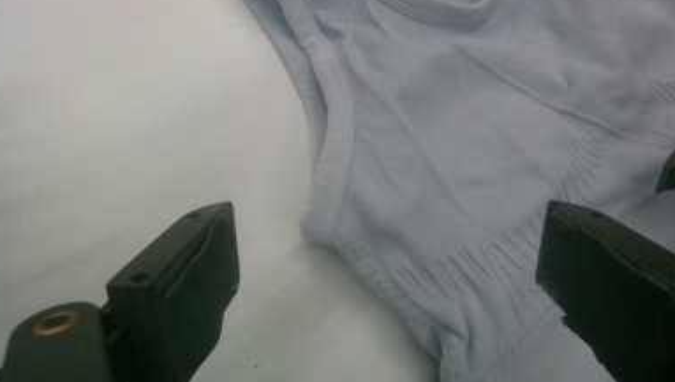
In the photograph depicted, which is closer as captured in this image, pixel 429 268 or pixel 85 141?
pixel 429 268

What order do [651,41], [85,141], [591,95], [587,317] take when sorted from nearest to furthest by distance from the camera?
[587,317]
[85,141]
[591,95]
[651,41]

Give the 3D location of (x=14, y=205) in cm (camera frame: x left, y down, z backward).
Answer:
(12.4, 0.6, -15.0)

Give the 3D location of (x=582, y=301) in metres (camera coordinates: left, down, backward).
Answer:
(-0.050, 0.023, -0.076)

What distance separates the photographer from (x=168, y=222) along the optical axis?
155mm

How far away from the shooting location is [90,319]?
65 millimetres

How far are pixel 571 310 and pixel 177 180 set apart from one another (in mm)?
149

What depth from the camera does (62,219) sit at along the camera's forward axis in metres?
0.150

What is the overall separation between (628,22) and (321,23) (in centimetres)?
17.2

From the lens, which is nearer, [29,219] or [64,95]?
[29,219]

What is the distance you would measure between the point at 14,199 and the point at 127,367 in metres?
0.125

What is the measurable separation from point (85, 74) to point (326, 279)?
0.150m

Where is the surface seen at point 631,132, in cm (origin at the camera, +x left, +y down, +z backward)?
(-14.7, -2.9, -18.5)

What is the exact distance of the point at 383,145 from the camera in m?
0.158

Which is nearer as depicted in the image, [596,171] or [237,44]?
[596,171]

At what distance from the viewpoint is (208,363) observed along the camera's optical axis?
0.132 m

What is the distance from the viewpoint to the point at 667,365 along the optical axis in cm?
5.9

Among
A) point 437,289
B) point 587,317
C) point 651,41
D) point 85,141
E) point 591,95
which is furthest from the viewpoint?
point 651,41

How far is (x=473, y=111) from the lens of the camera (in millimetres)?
179

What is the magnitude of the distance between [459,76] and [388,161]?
0.067m

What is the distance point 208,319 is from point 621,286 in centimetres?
8.1

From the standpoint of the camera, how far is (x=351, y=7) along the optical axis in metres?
0.211

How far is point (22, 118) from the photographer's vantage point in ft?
0.554
